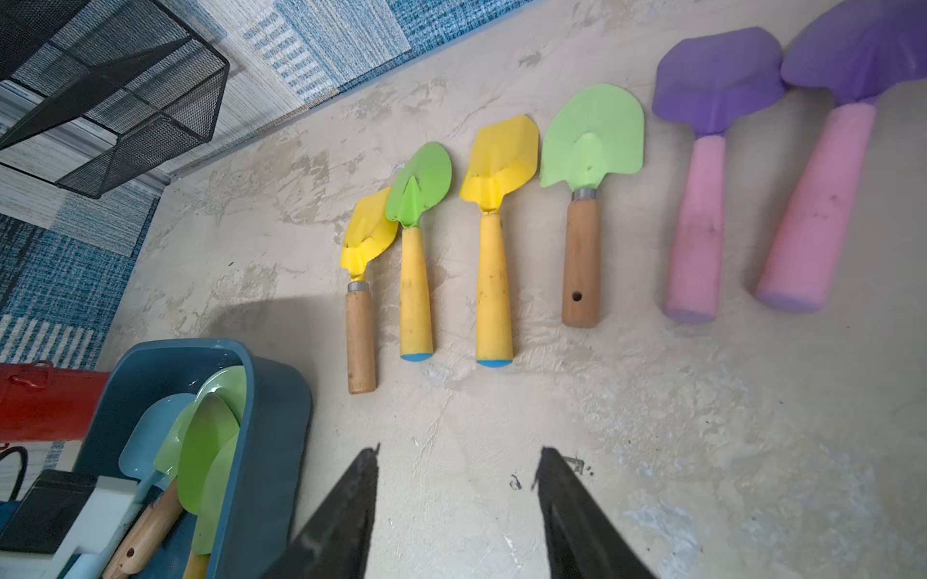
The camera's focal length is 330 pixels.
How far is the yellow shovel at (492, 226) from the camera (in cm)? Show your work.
True size ≈ 19.3 cm
Opposite edges: (476, 358), (506, 120)
Size in pixels = sqrt((506 - 476)^2 + (358 - 120)^2) = 240 px
Depth = focal length * true size / size in pixels = 330 * 19.3 / 240 = 26.5 cm
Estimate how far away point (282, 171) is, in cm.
45.6
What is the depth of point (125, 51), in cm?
44.6
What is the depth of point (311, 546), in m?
0.062
